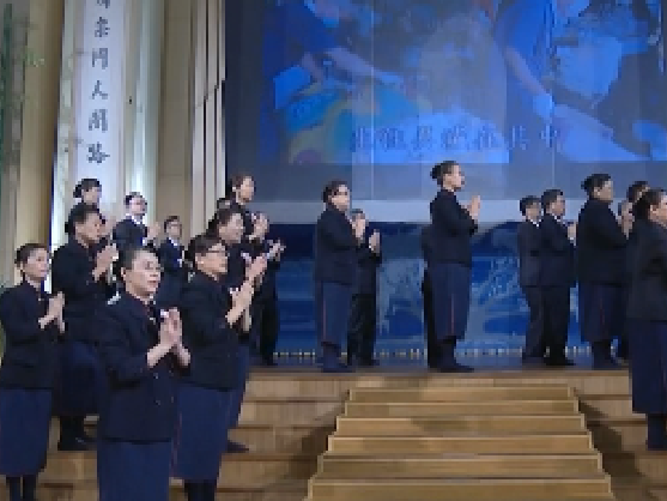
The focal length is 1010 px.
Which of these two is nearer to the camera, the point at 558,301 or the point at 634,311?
the point at 634,311

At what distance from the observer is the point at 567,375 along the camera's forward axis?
18.8 ft

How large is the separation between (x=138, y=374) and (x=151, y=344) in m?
0.22

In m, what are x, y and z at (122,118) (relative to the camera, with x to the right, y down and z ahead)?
(-1.85, -1.18, 9.26)

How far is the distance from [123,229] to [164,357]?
10.5 ft

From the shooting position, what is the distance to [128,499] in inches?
156

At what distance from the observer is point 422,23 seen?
10273 mm

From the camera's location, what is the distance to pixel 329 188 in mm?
6223

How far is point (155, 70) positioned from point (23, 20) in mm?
1206

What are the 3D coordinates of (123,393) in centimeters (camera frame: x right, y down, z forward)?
(-79, 55, 403)

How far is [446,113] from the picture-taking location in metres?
10.1

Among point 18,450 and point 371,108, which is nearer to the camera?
point 18,450

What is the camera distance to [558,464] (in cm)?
465

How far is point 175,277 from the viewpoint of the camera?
6798 millimetres

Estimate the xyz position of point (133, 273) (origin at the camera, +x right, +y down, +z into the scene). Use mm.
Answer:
(-775, 89, 4103)

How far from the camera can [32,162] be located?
31.1ft

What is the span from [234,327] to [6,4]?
5.66 metres

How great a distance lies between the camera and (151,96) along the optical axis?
966cm

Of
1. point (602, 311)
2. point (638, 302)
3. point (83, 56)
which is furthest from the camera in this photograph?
point (83, 56)

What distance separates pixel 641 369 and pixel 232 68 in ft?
20.9

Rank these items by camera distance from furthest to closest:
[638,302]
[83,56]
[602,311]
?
1. [83,56]
2. [602,311]
3. [638,302]

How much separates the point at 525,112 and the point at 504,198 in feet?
2.99

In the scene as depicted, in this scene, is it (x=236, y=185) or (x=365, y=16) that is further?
(x=365, y=16)
